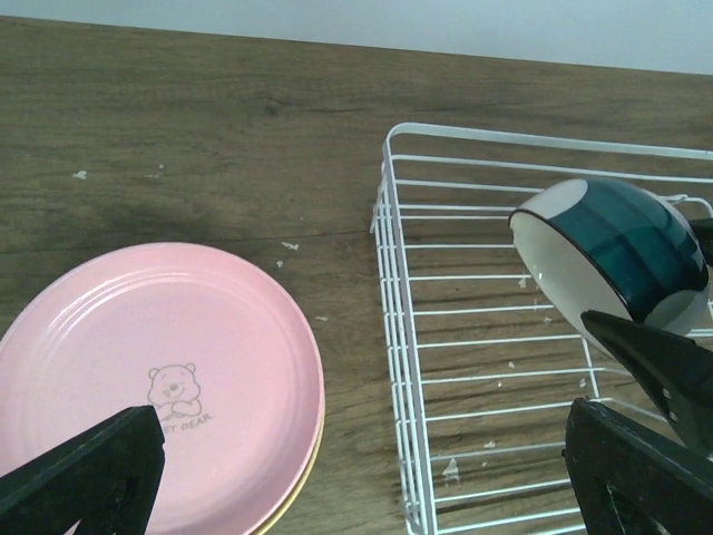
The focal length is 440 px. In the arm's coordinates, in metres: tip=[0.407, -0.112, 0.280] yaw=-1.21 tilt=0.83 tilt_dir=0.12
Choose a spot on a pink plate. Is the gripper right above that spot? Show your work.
Pink plate: pixel (179, 328)
Where the gripper would land: (282, 436)
Error right in the picture ≈ -0.075 m
Error up in the picture ≈ 0.071 m
Picture right, in the arm's axes = (cos(yaw), sin(yaw)) = (cos(-1.21), sin(-1.21)) = (0.353, -0.936)
Picture up, in the arm's axes = (-sin(yaw), cos(yaw)) = (0.936, 0.353)
Move = error right * picture right + error up * picture up = -0.075 * (0.353, -0.936) + 0.071 * (0.936, 0.353) = (0.040, 0.095) m
Target = tip + move = (0.407, -0.112) + (0.040, 0.095) = (0.447, -0.017) m
Length of the move = sqrt(0.040^2 + 0.095^2) = 0.103 m
Lined up (within 0.02 m)? 0.103 >= 0.02, so no
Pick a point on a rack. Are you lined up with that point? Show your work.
Rack: pixel (488, 367)
Where the gripper would land: (282, 436)
Error right in the picture ≈ 0.187 m
Error up in the picture ≈ 0.058 m
Picture right, in the arm's axes = (cos(yaw), sin(yaw)) = (cos(-1.21), sin(-1.21)) = (0.353, -0.936)
Picture up, in the arm's axes = (-sin(yaw), cos(yaw)) = (0.936, 0.353)
Move = error right * picture right + error up * picture up = 0.187 * (0.353, -0.936) + 0.058 * (0.936, 0.353) = (0.120, -0.155) m
Target = tip + move = (0.407, -0.112) + (0.120, -0.155) = (0.527, -0.267) m
Length of the move = sqrt(0.120^2 + (-0.155)^2) = 0.196 m
Lined up (within 0.02 m)? 0.196 >= 0.02, so no
